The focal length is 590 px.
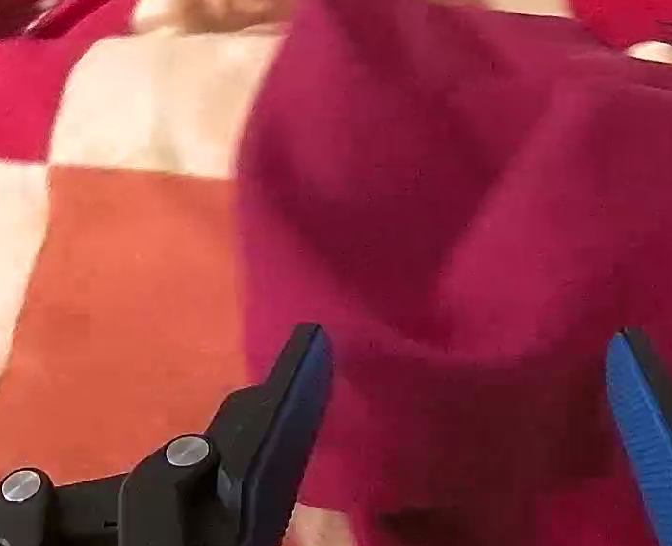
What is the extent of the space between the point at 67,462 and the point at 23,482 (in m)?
0.12

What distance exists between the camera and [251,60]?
23.4 centimetres

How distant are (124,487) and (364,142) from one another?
0.14m

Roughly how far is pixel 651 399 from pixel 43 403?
0.19m

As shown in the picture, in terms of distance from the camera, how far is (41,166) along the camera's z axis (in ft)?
0.76

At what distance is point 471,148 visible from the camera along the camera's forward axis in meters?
0.19

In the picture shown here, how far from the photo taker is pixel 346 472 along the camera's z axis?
156 millimetres

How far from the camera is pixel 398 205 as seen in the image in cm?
18.3

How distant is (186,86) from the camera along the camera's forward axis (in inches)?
8.98

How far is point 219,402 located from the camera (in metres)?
0.20

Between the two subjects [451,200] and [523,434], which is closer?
[523,434]

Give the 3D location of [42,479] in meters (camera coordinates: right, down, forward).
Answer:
(-0.047, 0.033, 0.081)

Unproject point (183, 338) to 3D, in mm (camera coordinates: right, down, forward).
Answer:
(-55, 24, 206)

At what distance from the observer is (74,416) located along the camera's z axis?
7.56 inches

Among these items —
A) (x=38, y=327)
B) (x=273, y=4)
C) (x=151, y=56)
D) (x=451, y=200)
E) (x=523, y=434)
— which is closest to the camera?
(x=523, y=434)

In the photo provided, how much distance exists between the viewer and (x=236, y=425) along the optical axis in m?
0.09

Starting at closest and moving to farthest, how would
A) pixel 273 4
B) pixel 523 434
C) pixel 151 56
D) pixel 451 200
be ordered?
pixel 523 434 < pixel 451 200 < pixel 151 56 < pixel 273 4

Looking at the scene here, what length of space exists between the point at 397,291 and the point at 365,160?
4.4cm

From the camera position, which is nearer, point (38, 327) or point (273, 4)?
point (38, 327)

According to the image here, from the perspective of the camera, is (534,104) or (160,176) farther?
(160,176)

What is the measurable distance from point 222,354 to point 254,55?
0.12 meters

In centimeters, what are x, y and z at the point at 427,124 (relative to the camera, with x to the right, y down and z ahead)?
(3.0, -5.0, 19.3)
